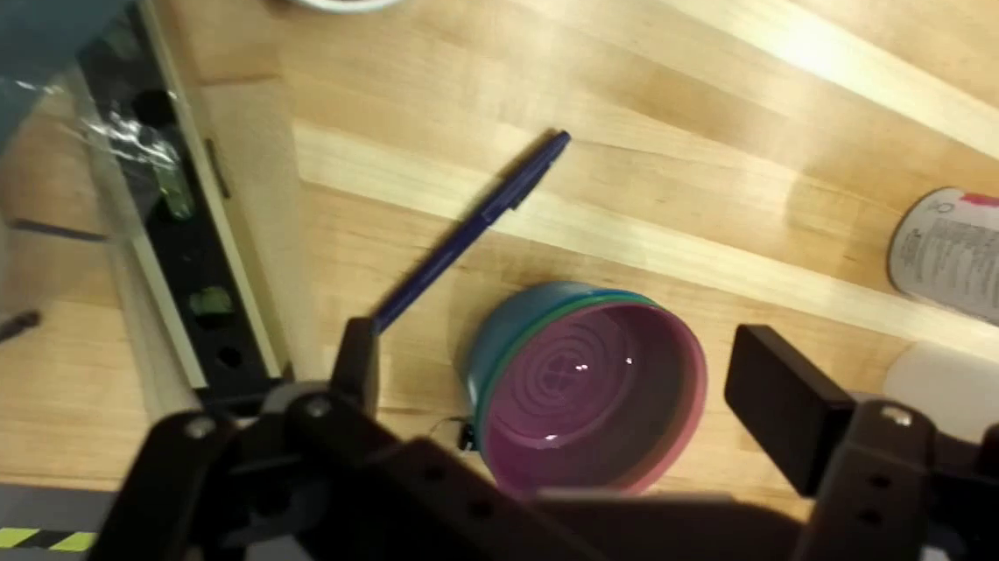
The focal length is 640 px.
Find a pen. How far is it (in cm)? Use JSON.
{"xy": [474, 229], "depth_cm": 32.9}
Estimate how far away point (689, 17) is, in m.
0.327
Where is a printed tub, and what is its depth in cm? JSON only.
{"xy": [951, 252], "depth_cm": 38.7}
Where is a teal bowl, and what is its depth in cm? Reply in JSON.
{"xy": [504, 331], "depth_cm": 32.2}
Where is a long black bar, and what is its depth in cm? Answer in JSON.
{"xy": [198, 260], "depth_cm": 27.5}
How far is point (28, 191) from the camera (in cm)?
26.3
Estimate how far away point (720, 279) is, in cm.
38.9
